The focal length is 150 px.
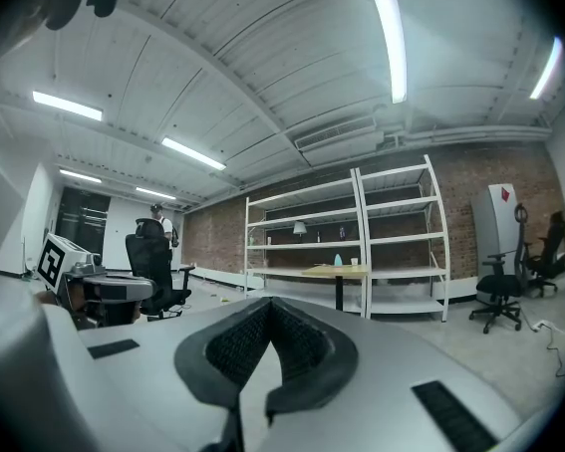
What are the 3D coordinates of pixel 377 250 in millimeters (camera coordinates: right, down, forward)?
(1498, 388, 2180)

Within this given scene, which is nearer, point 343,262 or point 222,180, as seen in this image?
point 343,262

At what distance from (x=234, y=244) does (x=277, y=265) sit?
1.399 metres

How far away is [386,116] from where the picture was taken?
182.5 cm

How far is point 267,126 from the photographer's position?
2.155 m

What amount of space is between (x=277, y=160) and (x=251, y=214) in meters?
1.412

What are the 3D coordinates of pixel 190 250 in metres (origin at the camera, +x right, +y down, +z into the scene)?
(-3.362, 0.919, 4.963)

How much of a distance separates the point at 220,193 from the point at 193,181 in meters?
1.025

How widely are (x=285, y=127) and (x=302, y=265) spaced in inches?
95.57

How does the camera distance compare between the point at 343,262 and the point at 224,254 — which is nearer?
the point at 343,262

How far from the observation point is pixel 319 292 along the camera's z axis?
100.95 inches

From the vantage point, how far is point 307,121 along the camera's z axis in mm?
1913

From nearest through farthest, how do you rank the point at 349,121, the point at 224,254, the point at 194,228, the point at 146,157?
the point at 349,121
the point at 146,157
the point at 224,254
the point at 194,228

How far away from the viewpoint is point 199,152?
2.013 m

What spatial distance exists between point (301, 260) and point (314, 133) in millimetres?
2197

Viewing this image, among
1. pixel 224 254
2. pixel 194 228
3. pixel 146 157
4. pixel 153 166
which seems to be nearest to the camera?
pixel 146 157

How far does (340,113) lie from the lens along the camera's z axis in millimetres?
1898

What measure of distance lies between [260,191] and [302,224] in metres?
1.731

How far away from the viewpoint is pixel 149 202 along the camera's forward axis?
14.149ft

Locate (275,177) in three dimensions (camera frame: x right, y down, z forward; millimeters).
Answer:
(-154, -1107, 3347)

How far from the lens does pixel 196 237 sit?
485.5 centimetres

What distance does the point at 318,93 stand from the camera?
1.579 metres

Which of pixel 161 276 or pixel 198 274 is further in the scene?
pixel 198 274
